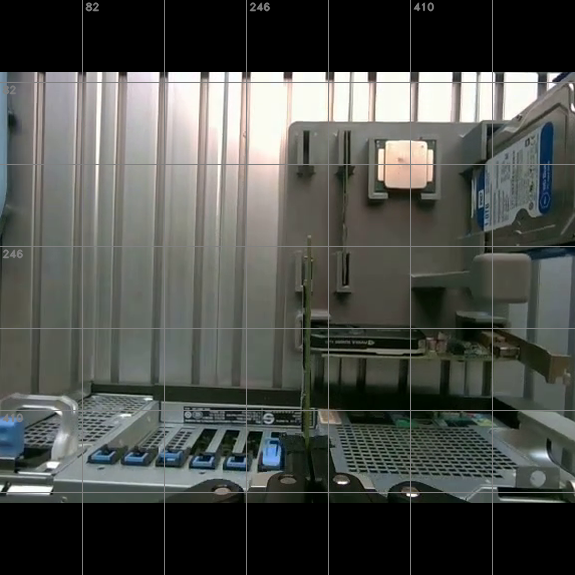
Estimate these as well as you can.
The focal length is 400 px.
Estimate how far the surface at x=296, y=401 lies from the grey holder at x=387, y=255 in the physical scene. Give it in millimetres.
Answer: 159
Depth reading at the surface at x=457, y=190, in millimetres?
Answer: 369
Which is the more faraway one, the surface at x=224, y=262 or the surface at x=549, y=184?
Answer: surface at x=224, y=262
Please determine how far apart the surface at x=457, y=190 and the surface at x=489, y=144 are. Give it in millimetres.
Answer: 50
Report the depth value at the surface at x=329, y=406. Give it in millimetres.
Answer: 359
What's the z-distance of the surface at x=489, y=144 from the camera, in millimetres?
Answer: 329
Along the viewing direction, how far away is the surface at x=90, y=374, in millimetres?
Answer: 380
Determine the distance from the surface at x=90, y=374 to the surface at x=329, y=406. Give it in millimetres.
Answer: 233
